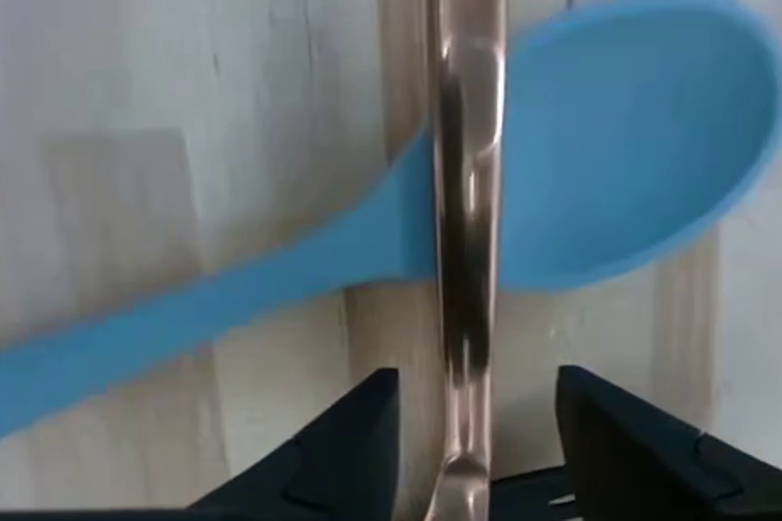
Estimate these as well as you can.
How far is the thin copper handle near (465, 255) in front of your fingers, counting only the gripper's forward direction?
Answer:
1.3 cm
Is the robot's tool lined up with the grey-blue spoon near (609, 155), allowing 3.5 cm of error?
(A) Yes
(B) No
Answer:
(B)
how much up/down does the arm need to go, in the gripper frame, to face the thin copper handle near (465, 255) straight on
(A) down by 2.5 cm
(B) up by 2.5 cm
Answer:
(B)
How far does the arm still need to advance before the fingertips are even with the grey-blue spoon near (609, 155)?
(A) 1.3 cm
(B) 0.7 cm
(C) 2.5 cm
Answer:
(C)
Quick one: lateral offset from the jaws to the thin copper handle near (465, 255)?
Answer:
Left by 0.5 cm
